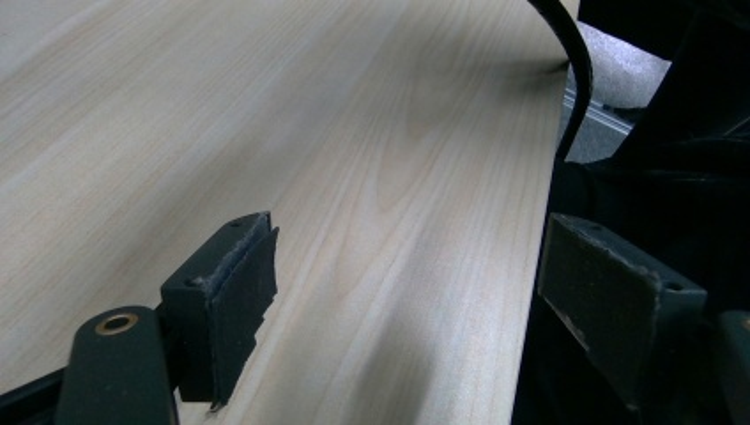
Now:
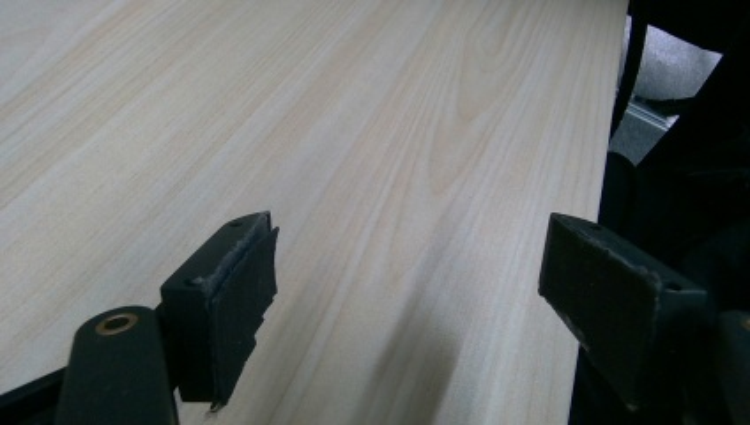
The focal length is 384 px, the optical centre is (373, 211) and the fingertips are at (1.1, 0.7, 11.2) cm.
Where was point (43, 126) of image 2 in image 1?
out of view
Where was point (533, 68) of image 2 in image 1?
[483, 84]
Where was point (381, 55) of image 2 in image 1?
[332, 75]
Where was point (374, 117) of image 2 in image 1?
[323, 137]
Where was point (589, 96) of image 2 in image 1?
[537, 112]
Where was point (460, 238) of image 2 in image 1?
[406, 254]
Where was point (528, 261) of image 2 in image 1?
[475, 274]
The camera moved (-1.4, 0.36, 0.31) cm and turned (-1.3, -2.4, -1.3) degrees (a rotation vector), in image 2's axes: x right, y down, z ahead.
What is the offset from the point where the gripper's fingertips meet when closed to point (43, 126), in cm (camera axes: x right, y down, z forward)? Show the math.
Same point in image 1: out of view, so can't triangulate
Depth ≈ 13.2 cm
Right of the camera ≈ -11.5 cm
Down from the camera ≈ -3.0 cm
From the fingertips = (right, down, depth) − fingertips = (-11.5, -3.0, 13.2) − (1.1, 0.7, 11.2) = (-12.6, -3.7, 2.0) cm
Between the fingers? no
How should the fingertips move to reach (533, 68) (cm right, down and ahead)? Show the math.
Same point in image 1: (483, 84)
Lens distortion: small
With the camera's turn undone = (483, 84) rotated by (1.3, 2.4, 1.3) degrees = (505, 75)
Shift in x = 505 − 533 = -28 px
Pixels from centre = 505 − 373 = 132 px
Depth = (focal length × move right − pixels from centre × move ahead) / shift = (384 × (-1.4) − 132 × 0.31) / (-28) = (-537.6 − 40.92) / (-28) = -578.52 / (-28) = 20.7 cm
Right of the camera = (x − centre x) × depth / focal length = (533 − 373) × 20.7 / 384 = 8.6 cm
Down from the camera = (y − centre y) × depth / focal length = (68 − 211) × 20.7 / 384 = -7.7 cm
From the fingertips = (right, down, depth) − fingertips = (8.6, -7.7, 20.7) − (1.1, 0.7, 11.2) = (7.5, -8.4, 9.5) cm
Between the fingers? no
